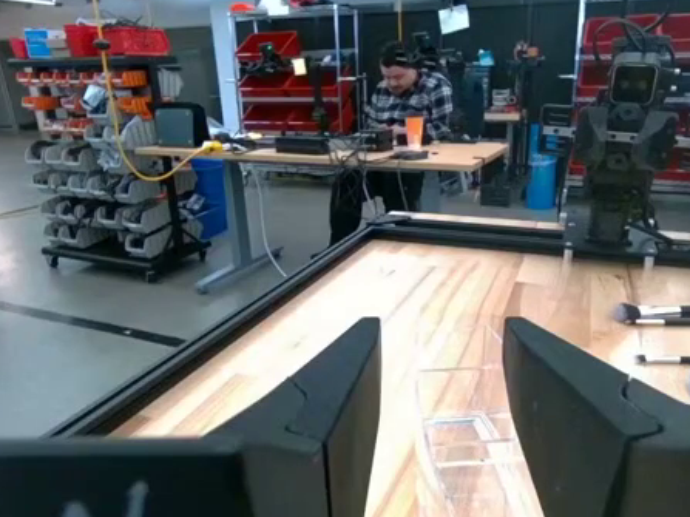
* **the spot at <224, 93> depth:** 528.9 centimetres
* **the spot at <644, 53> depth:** 51.1 centimetres
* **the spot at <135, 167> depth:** 279.1 centimetres
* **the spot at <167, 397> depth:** 44.3 centimetres
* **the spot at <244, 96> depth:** 515.4 centimetres
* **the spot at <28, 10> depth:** 530.4 centimetres
